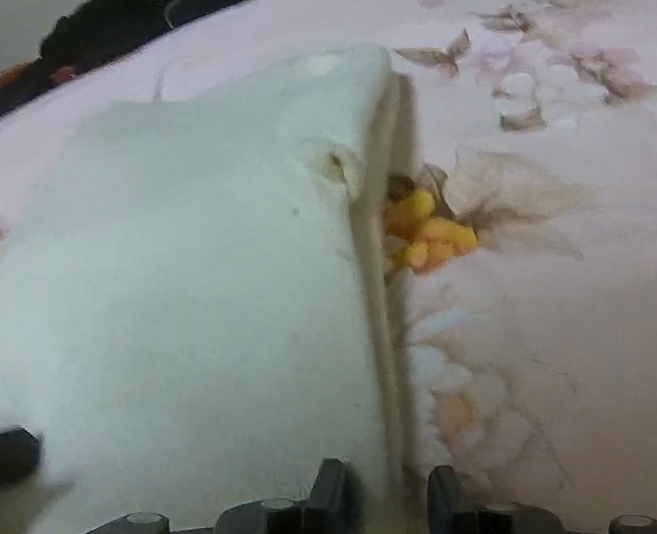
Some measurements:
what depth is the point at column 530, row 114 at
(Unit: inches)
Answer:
11.1 in
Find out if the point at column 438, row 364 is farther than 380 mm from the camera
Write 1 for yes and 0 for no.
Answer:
0
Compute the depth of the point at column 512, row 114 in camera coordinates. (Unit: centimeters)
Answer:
28.6 cm
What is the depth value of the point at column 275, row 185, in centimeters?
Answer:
22.2 cm
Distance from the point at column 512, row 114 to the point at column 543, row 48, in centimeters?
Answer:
7.1 cm
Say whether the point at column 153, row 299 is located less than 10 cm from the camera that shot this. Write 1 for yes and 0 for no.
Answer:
0
